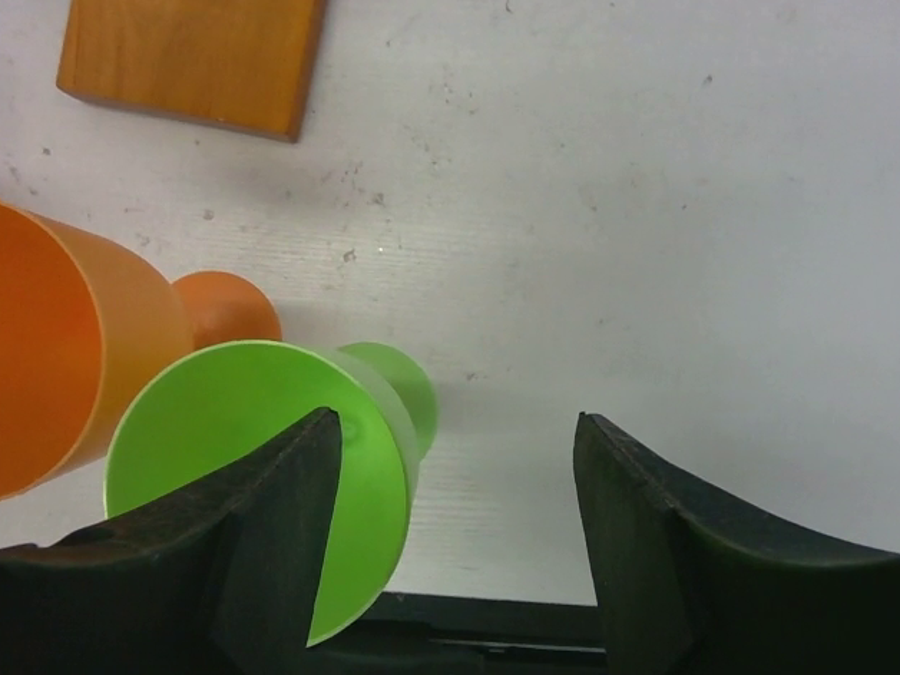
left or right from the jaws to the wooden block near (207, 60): left
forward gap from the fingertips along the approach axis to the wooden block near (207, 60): 22.4 cm
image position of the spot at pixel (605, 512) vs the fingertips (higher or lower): lower
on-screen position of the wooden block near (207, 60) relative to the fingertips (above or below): above
